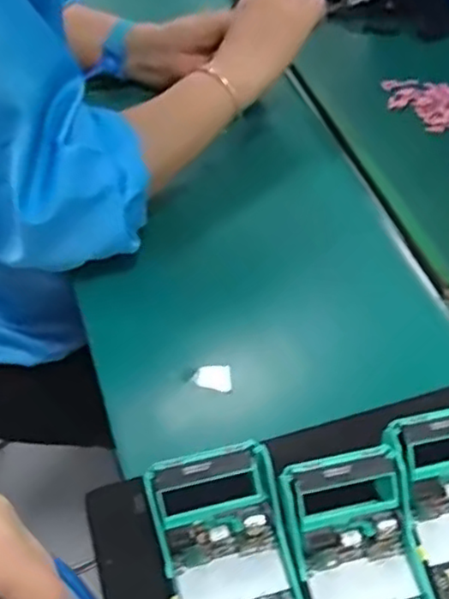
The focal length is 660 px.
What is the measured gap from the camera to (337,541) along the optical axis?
0.39 meters

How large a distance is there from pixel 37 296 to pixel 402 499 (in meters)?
0.46

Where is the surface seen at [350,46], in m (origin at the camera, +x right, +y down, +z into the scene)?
(0.150, -0.279, 0.819)

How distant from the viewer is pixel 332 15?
85.1 centimetres

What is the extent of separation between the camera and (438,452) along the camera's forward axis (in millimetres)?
396

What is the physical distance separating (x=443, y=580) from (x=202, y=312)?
0.44 metres

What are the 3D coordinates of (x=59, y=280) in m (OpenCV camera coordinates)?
(-0.167, -0.011, 0.721)

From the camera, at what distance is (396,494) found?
0.38 m

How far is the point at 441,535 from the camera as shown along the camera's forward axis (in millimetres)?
400

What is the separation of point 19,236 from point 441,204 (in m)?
0.43

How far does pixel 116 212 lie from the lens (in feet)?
1.86

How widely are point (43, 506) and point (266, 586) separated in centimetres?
98.5

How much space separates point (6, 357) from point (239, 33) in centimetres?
39.3

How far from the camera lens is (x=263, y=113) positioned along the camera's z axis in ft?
2.46

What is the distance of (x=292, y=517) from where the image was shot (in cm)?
37.9

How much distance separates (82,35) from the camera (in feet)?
2.98

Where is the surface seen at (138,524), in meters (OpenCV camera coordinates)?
(-0.058, 0.154, 0.433)
